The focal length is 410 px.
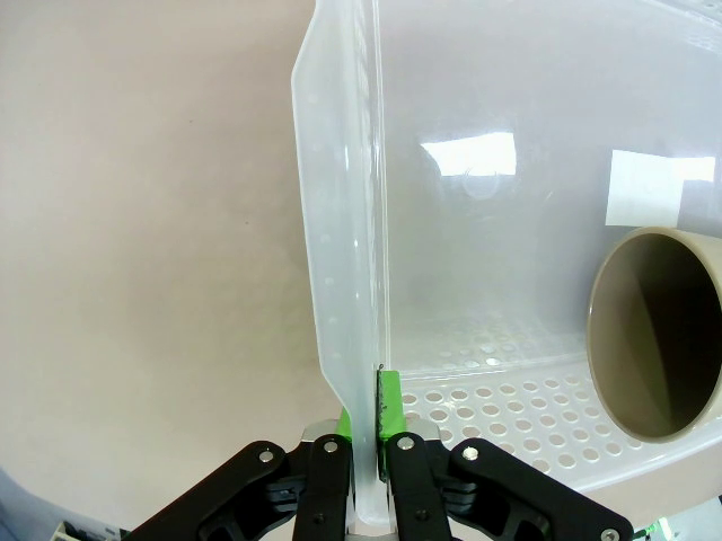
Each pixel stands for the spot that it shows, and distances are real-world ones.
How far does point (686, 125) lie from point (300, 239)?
0.671 feet

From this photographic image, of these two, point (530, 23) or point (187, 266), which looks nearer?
point (530, 23)

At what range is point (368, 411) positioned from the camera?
115 mm

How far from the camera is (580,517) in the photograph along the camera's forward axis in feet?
0.224

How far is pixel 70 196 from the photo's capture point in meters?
0.177

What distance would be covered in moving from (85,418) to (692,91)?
0.437m

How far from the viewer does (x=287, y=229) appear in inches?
7.08

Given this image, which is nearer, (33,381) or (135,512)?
(33,381)

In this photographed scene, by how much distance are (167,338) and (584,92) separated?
244 mm

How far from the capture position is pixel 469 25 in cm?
14.0

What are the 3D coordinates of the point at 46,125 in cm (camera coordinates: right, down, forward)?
(-16.7, -8.1, 16.1)

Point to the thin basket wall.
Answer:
(340, 225)

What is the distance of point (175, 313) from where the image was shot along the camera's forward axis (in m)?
0.201

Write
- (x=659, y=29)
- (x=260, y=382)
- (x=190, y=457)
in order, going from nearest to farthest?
(x=659, y=29) → (x=260, y=382) → (x=190, y=457)

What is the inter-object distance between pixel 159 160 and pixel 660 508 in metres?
0.481

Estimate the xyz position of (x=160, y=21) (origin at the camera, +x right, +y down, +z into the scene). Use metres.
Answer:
(-0.089, -0.114, 0.142)

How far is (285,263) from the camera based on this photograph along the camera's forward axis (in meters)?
0.186

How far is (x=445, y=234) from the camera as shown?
6.98 inches
